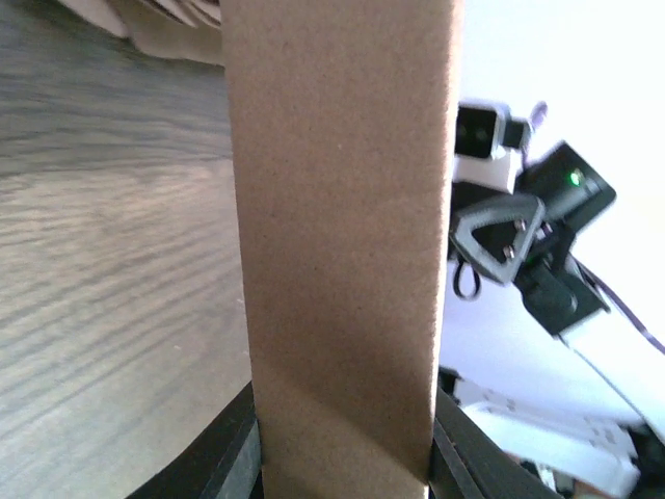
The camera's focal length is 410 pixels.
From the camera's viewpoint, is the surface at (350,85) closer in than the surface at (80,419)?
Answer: Yep
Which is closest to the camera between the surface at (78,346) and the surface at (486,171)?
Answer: surface at (78,346)
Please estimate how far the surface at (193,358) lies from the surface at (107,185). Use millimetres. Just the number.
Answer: 143
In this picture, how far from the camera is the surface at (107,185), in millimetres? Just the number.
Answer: 259
